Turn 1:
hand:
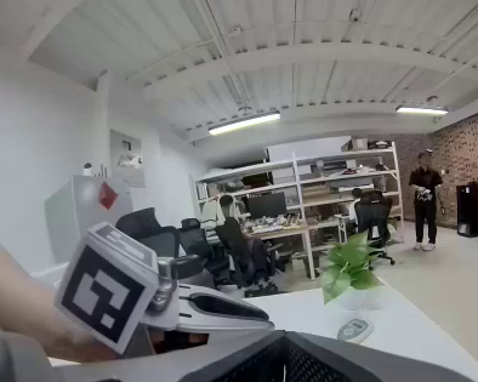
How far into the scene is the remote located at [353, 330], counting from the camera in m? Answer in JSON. {"result_m": 0.28}
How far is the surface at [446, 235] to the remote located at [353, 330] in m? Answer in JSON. {"result_m": 4.33}
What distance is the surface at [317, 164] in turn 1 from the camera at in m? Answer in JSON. {"result_m": 3.40}
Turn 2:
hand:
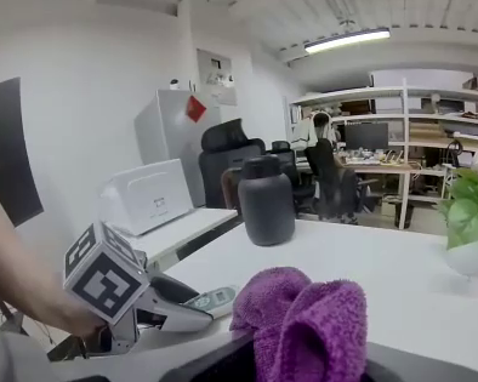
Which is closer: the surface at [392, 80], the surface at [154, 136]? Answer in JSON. {"result": "surface at [154, 136]"}
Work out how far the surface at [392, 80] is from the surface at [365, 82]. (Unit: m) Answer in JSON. {"result_m": 0.59}
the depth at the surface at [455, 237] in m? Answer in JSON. {"result_m": 0.12}
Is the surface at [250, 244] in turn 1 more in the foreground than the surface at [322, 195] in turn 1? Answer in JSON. {"result": true}
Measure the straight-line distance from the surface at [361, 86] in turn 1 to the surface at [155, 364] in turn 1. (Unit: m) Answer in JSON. {"result_m": 3.92}
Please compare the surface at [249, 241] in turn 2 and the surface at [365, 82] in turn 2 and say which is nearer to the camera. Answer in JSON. {"result": "surface at [249, 241] in turn 2"}
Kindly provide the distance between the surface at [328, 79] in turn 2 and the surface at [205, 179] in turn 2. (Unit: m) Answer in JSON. {"result_m": 3.77}
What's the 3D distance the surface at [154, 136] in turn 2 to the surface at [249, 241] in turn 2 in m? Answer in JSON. {"result_m": 1.19}
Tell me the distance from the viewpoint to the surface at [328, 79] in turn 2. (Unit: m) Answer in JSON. {"result_m": 3.47}
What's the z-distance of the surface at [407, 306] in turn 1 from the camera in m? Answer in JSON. {"result_m": 0.28}
